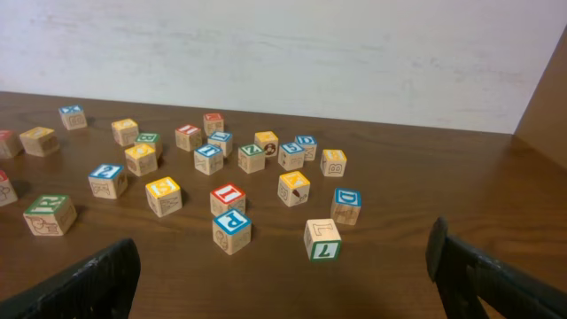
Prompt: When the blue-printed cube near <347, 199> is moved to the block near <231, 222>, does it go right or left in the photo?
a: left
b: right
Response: a

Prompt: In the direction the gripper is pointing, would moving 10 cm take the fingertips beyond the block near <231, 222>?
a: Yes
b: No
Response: b

